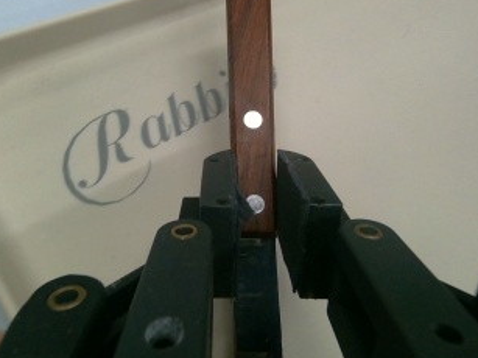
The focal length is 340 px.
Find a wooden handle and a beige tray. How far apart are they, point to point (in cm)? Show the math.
Wooden handle: at (245, 31), depth ≈ 10.2 cm
Beige tray: at (414, 67), depth ≈ 18.0 cm
Offset in the image plane ≈ 9.8 cm
Depth offset = 18.0 - 10.2 = 7.8 cm
Total distance = √(offset in the image plane² + depth offset²) = √(9.8² + 7.8²) = 12.5 cm
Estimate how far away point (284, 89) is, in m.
0.151
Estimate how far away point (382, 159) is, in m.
0.151
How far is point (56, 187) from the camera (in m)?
0.111
